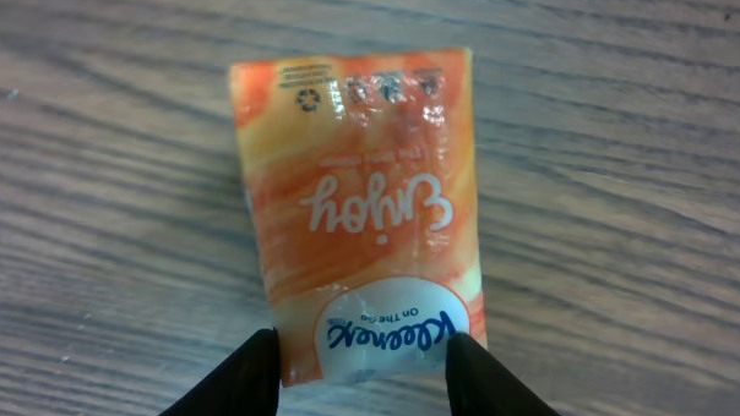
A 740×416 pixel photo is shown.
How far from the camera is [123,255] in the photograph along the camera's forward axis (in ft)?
0.365

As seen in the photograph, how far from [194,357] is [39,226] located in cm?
5.7

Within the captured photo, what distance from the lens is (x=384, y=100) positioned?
0.278ft

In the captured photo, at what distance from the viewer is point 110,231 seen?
0.110 metres

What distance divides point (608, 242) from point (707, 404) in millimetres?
64

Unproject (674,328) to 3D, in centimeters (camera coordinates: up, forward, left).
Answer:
(-3.7, 12.2, -9.4)

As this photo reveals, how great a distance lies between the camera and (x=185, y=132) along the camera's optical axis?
0.108 metres

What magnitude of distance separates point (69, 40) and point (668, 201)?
0.570ft

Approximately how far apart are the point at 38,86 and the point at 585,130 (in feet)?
0.494

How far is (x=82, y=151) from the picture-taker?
0.107 meters

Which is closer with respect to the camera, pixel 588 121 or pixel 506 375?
pixel 506 375

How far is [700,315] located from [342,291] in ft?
0.375

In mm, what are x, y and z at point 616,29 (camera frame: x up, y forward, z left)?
(50, 110, -69)

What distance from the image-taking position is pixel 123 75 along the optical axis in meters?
0.105

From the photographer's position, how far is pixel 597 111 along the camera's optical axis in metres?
0.113

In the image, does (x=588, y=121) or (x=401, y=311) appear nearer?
(x=401, y=311)

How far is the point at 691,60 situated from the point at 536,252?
70 millimetres

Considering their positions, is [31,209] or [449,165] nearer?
[449,165]

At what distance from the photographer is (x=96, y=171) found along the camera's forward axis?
108mm

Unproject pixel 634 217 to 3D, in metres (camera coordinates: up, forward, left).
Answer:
(-0.003, 0.117, -0.078)

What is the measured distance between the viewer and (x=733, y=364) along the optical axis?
0.125 m
